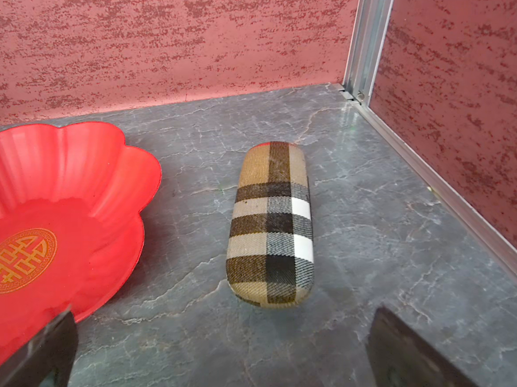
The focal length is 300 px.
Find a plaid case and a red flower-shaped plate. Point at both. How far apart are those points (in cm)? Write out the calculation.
Plaid case: pixel (269, 254), depth ≈ 20.2 cm
Red flower-shaped plate: pixel (0, 236), depth ≈ 28.5 cm
Difference across the image ≈ 24.2 cm
Depth difference = 28.5 - 20.2 = 8.3 cm
Straight-line distance = √(difference across the image² + depth difference²) = √(24.2² + 8.3²) = 25.6 cm
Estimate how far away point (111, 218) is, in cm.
28.0
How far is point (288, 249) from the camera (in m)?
0.20
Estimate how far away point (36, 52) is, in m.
0.41
